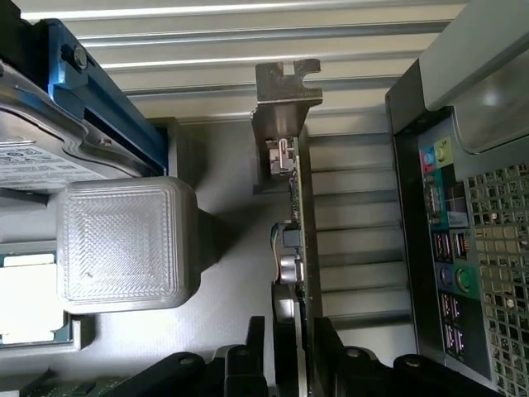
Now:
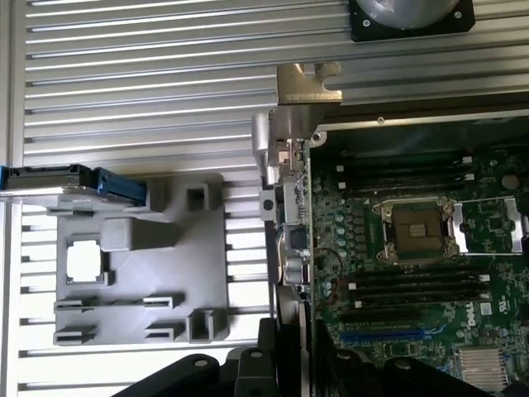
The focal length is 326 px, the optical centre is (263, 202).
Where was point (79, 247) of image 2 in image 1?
[15, 267]
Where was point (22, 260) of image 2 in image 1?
out of view
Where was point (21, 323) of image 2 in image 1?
out of view
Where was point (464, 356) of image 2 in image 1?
out of view
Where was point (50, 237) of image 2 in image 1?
out of view
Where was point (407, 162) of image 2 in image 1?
out of view
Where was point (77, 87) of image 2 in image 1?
out of view
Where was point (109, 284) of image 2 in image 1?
[84, 343]
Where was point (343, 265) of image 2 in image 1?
out of view
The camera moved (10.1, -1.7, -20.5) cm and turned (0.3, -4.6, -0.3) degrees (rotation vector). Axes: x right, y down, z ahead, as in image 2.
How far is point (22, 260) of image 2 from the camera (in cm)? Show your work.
Same point in image 1: out of view, so can't triangulate
Estimated depth ≈ 42.8 cm
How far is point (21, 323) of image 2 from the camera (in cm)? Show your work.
Same point in image 1: out of view, so can't triangulate
Estimated depth ≈ 41.9 cm
